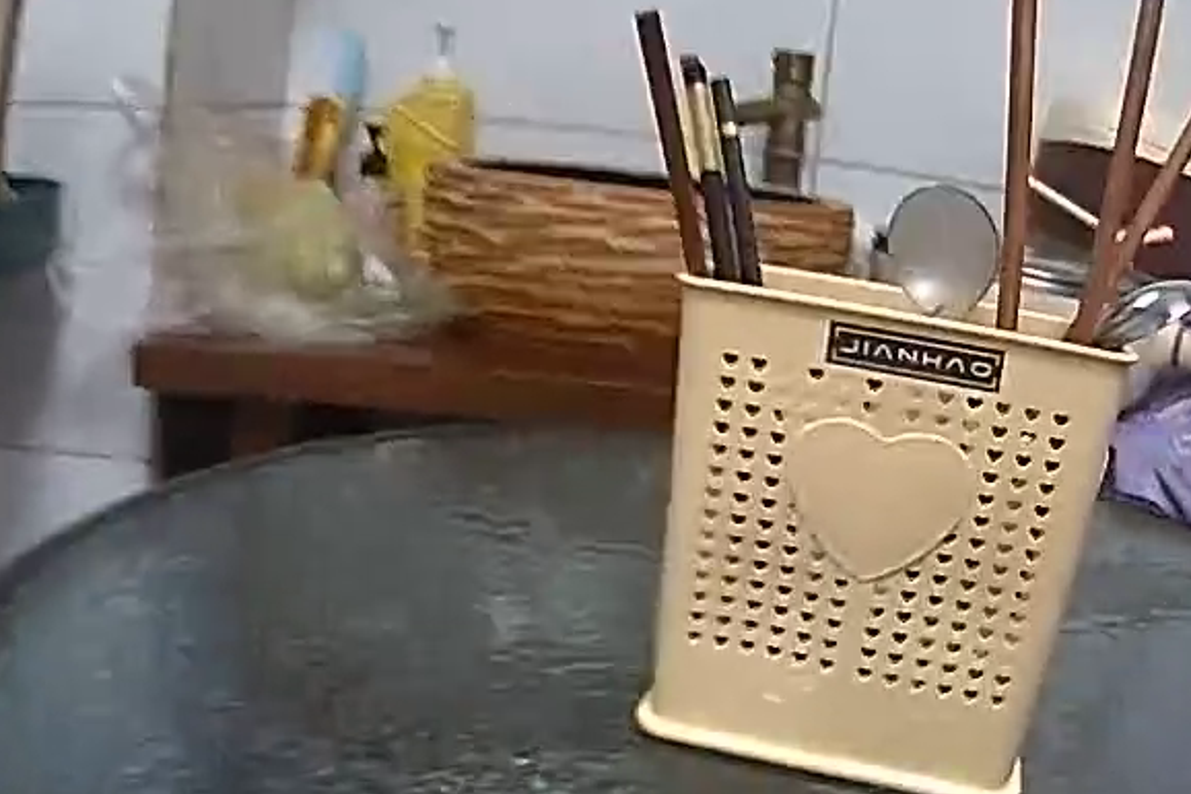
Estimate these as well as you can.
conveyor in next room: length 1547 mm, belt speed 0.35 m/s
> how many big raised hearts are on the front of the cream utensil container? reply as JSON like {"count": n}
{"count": 1}
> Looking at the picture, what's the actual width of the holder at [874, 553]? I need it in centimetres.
12.8
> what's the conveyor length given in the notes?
The conveyor is 1547 mm long.
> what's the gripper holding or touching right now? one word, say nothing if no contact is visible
nothing
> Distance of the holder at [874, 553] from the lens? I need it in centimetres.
38.4
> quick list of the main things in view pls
cream utensil holder, chopsticks, round dark tabletop, brown textured box, yellow bottle, clear plastic bag
